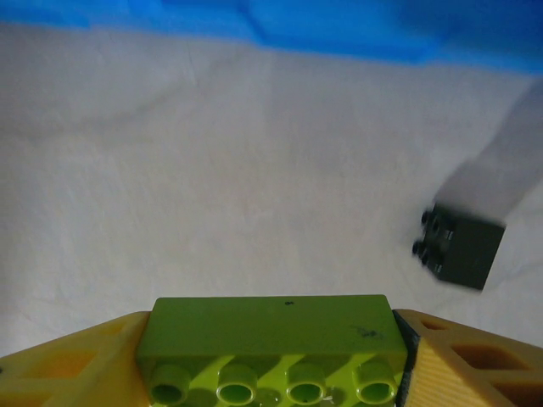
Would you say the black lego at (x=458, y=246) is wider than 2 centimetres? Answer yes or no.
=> yes
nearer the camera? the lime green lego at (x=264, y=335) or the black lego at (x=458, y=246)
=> the lime green lego
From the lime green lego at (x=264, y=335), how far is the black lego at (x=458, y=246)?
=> approx. 10 centimetres
